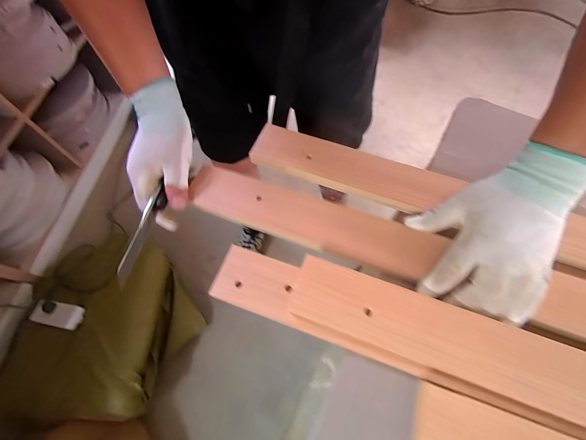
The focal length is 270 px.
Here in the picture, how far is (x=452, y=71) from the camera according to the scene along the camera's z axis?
159.0cm

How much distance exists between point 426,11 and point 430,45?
0.264 metres

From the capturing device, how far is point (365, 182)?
352 mm

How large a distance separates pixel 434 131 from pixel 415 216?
1.418 meters

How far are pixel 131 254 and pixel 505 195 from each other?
1.230ft

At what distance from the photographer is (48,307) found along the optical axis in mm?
874

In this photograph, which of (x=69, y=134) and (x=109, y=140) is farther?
(x=109, y=140)

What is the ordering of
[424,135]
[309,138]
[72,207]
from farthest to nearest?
[424,135] → [72,207] → [309,138]

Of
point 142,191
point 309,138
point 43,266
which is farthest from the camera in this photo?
point 43,266

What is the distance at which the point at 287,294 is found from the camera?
0.923 ft

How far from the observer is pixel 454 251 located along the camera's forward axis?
0.878 feet

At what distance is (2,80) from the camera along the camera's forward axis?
0.894 meters

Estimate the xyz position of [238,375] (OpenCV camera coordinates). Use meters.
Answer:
(-0.188, 0.533, 0.926)

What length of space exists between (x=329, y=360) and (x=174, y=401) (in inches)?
21.11

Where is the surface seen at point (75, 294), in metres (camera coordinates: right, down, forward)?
(-0.739, 0.251, 0.917)

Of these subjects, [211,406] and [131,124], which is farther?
[131,124]

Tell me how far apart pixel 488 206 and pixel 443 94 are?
5.297 feet

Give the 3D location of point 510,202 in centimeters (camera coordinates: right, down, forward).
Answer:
(20.7, -1.6, 25.8)

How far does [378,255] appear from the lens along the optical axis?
332mm

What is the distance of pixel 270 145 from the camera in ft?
1.185

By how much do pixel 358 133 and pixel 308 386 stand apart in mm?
640

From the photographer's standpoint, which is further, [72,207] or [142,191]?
[72,207]

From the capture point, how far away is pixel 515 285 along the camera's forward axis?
0.246 meters
